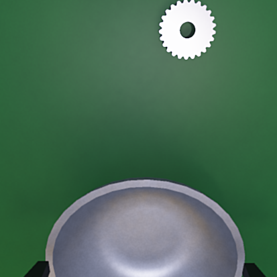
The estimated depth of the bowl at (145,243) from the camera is 15 cm.
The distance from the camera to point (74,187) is 14 cm.
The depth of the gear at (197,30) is 10 cm.
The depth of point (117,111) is 13 cm.
